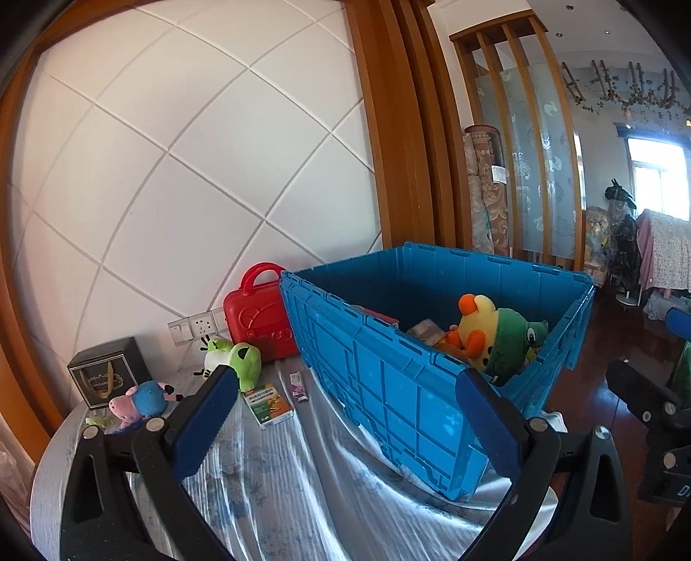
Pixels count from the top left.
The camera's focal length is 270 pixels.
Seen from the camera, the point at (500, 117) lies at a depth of 112 cm.
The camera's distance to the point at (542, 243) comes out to 122 cm.
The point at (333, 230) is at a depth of 98 cm.
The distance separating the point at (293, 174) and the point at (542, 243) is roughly 139 cm.
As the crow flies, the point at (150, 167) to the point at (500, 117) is 176 cm.
